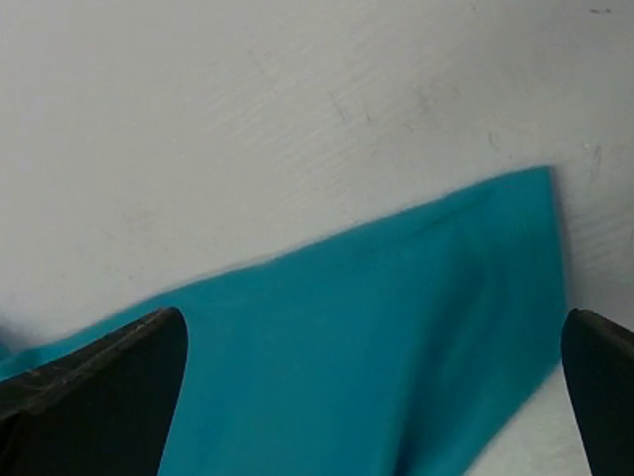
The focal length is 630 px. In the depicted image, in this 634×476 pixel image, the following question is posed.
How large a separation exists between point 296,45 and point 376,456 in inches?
6.35

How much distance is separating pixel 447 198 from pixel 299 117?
0.229ft

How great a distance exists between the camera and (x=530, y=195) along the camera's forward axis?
204 mm

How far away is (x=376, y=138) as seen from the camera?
0.234 meters

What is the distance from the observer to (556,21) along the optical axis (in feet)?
0.665

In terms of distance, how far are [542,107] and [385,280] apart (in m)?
0.082

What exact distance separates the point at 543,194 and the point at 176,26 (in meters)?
0.176

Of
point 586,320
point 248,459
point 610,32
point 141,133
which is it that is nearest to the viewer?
point 586,320

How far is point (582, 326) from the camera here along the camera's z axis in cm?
12.8

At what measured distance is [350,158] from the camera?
0.786 feet

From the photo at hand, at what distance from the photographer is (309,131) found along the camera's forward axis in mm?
248

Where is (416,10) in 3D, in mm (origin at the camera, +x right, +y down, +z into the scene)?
(36, -83, 227)

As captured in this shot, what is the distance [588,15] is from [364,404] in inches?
6.19

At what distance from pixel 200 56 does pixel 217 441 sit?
0.163m

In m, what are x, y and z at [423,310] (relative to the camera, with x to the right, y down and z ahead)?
(0.038, 0.026, 0.223)

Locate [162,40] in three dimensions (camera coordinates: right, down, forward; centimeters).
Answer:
(-6.8, -8.8, 28.5)

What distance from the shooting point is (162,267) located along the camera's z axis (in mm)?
284

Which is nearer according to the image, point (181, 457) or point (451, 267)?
point (451, 267)

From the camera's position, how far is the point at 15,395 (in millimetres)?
95

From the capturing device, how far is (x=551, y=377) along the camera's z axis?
20.3 centimetres

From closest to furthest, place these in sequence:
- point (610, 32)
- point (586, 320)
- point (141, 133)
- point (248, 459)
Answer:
point (586, 320) < point (610, 32) < point (248, 459) < point (141, 133)

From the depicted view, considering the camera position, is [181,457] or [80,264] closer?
[181,457]

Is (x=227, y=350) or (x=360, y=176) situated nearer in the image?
(x=360, y=176)
